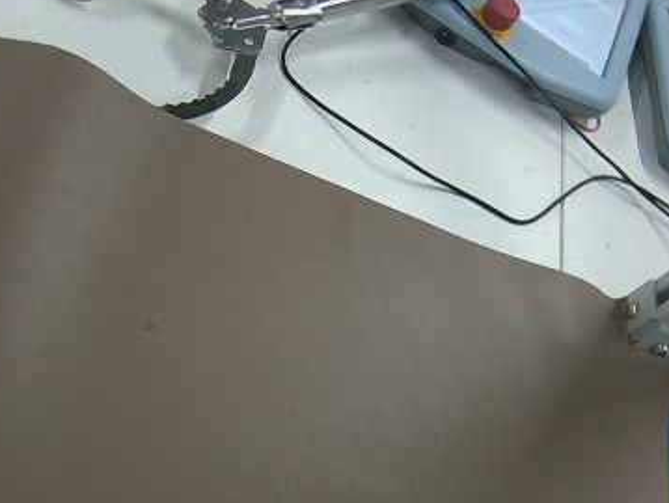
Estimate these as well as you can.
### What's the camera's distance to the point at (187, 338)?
Its depth is about 366 millimeters.

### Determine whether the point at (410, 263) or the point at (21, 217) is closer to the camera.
The nearer one is the point at (21, 217).

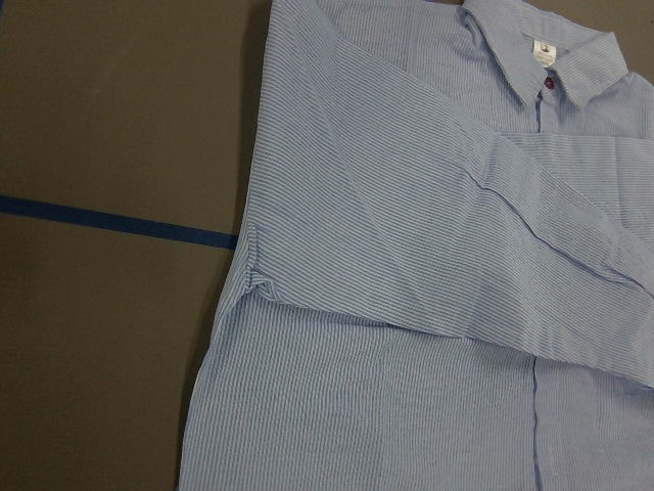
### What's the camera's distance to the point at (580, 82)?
Its depth is about 444 millimeters.

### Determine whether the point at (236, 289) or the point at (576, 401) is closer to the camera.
The nearer one is the point at (236, 289).

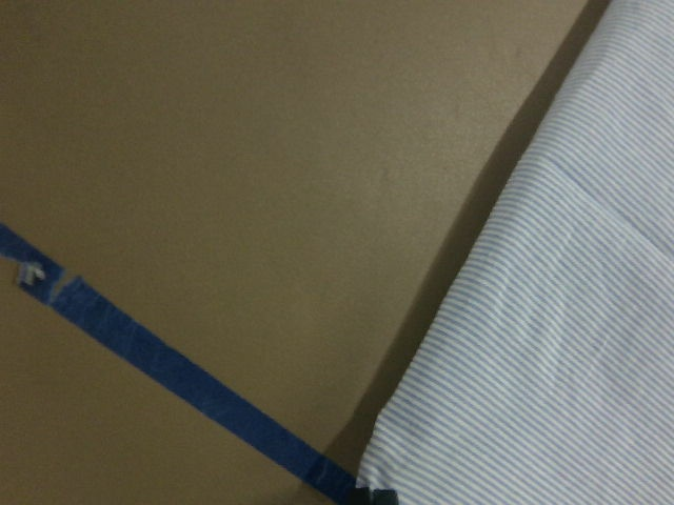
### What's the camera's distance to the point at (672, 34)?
Its depth is about 240 millimeters.

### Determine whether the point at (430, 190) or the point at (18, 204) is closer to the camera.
The nearer one is the point at (18, 204).

